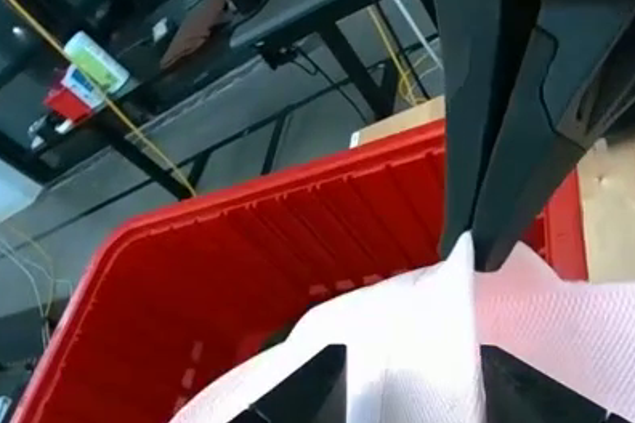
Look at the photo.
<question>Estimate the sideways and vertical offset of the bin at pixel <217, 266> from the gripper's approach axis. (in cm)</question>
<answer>Go 16.1 cm to the left and 11.2 cm down.</answer>
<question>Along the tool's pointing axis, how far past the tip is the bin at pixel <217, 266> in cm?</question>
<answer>Around 39.6 cm forward.</answer>
